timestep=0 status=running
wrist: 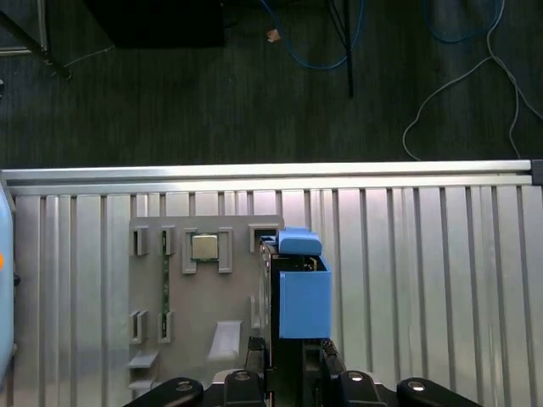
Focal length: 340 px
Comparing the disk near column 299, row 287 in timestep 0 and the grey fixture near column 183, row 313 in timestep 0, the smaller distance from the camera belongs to the disk.
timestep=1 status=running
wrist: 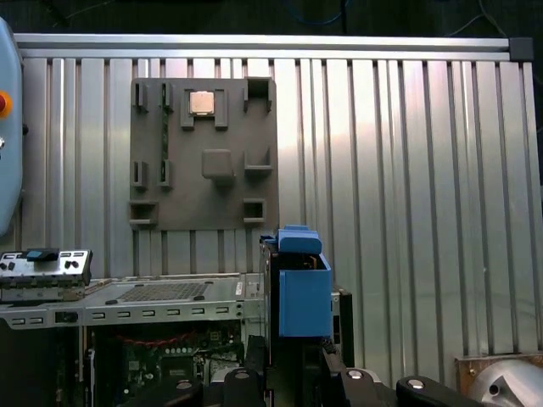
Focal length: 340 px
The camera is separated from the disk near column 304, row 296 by 13 cm.
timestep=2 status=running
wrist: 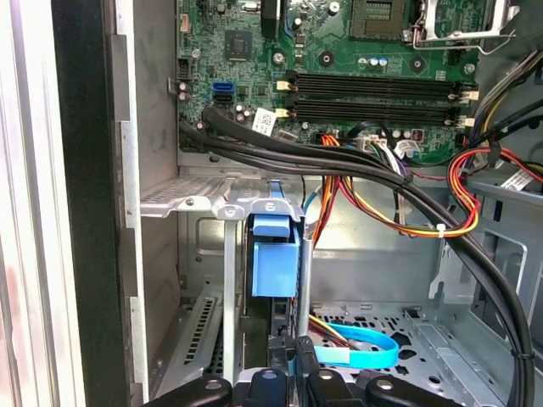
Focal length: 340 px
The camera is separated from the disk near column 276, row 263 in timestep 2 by 16 cm.
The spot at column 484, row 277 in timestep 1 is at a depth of 50 cm.
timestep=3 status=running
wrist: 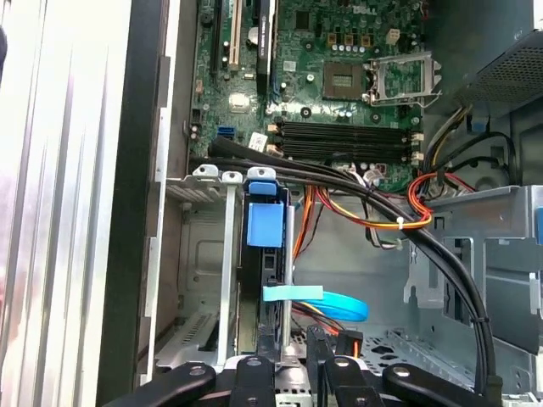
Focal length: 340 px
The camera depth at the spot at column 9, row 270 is 35 cm.
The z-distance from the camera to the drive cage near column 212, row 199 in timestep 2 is 16 cm.
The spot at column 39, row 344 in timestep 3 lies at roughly 34 cm from the camera.
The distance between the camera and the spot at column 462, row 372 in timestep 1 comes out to 48 cm.
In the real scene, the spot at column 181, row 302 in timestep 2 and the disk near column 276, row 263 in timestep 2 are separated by 18 cm, point to point.
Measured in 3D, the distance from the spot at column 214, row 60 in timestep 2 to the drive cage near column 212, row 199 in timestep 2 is 16 cm.
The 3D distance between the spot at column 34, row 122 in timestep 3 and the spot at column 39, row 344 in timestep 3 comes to 23 cm.
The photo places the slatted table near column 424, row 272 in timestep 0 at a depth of 47 cm.
